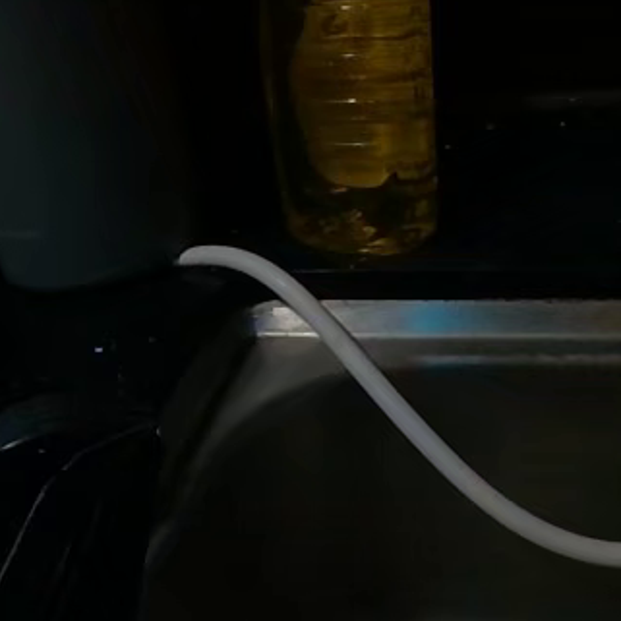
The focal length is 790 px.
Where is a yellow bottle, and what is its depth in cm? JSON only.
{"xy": [345, 2], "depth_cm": 36.7}
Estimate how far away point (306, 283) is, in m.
0.404
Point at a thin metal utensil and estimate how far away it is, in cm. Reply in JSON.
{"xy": [31, 422], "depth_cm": 23.9}
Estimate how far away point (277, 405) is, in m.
0.362
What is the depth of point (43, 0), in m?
0.334
